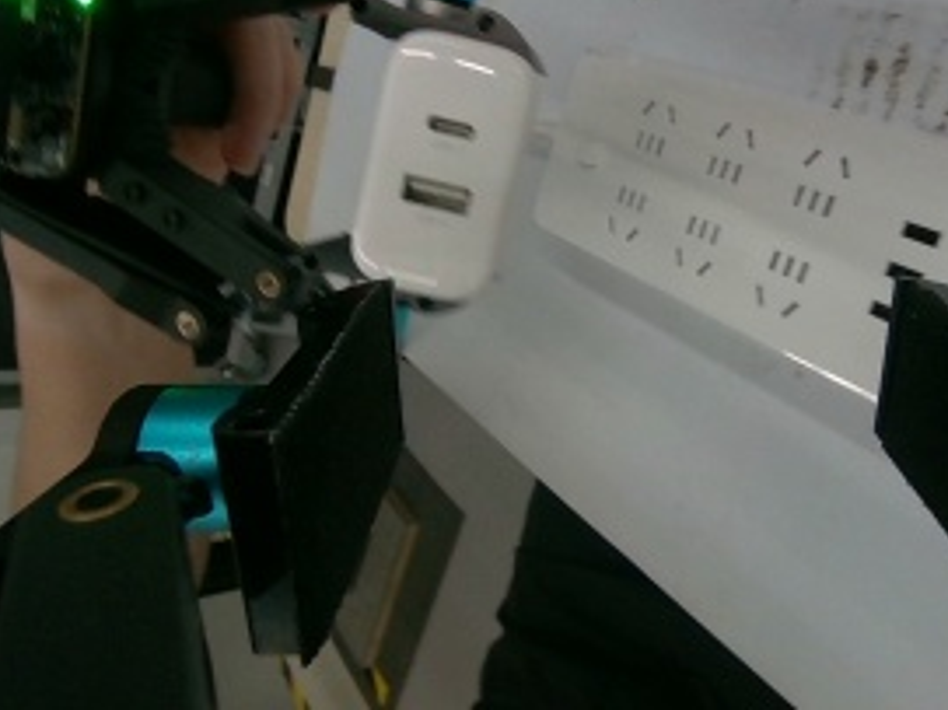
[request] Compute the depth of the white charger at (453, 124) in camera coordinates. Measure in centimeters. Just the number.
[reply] 15.8
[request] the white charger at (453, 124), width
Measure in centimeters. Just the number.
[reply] 2.9
